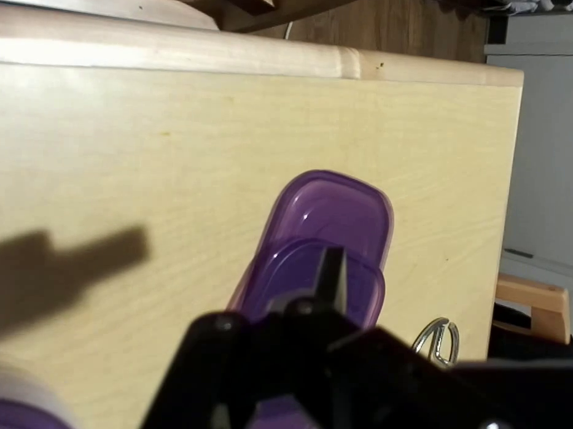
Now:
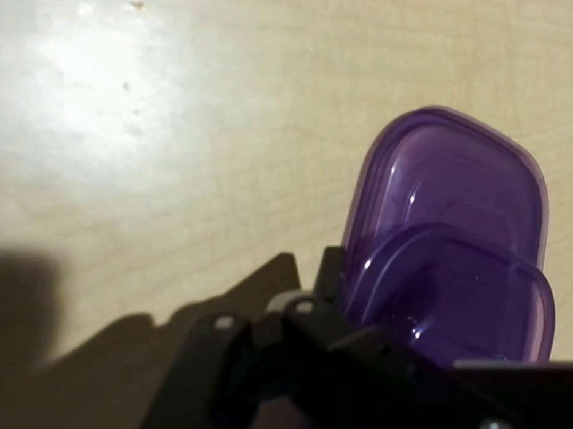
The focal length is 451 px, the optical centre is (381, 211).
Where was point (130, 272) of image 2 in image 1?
[147, 262]
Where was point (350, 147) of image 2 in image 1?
[267, 194]
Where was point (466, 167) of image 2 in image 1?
[338, 203]
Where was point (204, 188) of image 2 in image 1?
[187, 220]
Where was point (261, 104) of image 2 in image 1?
[220, 175]
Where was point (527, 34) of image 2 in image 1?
[391, 116]
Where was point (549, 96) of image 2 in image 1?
[404, 152]
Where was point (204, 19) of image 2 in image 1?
[196, 136]
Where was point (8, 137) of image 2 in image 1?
[103, 201]
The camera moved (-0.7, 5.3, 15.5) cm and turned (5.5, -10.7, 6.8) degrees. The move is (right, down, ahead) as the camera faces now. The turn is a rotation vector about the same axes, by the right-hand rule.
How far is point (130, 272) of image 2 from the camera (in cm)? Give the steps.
In image 1: (147, 262)
Lens distortion: small
Without the rotation = (147, 262) rotated by (-5.5, 10.7, -6.8) degrees = (252, 322)
Shift in x = 252 - 130 = 122 px
Pixels from centre = 252 - 381 = -129 px
Depth = (focal length · move right - pixels from centre · move ahead) / shift = (451 · (-0.7) - (-129) · 15.5) / 122 = (-315.7 - (-1999.5)) / 122 = 1683.8 / 122 = 13.8 cm
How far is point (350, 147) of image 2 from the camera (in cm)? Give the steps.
In image 1: (267, 194)
Lens distortion: small
Without the rotation = (267, 194) rotated by (-5.5, 10.7, -6.8) degrees = (355, 246)
Shift in y = 246 - 147 = 99 px
Pixels from centre = 246 - 211 = 35 px
Depth = (focal length · move down - pixels from centre · move ahead) / shift = (451 · 5.3 - 35 · 15.5) / 99 = (2390.3 - 542.5) / 99 = 1847.8 / 99 = 18.7 cm
